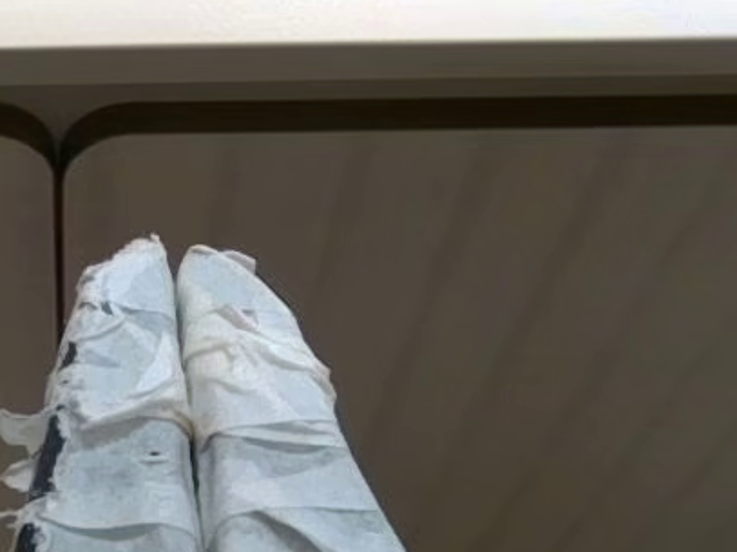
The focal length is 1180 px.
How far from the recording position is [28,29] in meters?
0.37

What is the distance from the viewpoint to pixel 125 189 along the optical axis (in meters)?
0.42

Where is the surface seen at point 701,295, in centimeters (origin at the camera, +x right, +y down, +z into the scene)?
(13.2, 0.9, 53.9)

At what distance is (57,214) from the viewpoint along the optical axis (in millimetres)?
429

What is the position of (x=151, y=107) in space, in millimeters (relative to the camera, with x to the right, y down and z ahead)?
(-75, -58, 405)

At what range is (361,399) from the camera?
562mm

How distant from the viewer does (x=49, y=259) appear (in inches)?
17.48

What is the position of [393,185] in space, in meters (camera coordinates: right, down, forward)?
(0.006, -0.033, 0.448)

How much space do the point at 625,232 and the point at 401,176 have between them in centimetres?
10.1

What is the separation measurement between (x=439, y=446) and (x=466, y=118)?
0.735 feet

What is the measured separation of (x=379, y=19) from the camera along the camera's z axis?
40.5 cm

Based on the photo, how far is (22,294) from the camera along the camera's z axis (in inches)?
17.98

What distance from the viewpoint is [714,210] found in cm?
49.6

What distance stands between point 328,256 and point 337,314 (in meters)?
0.04

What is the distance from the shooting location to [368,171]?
44.0 cm
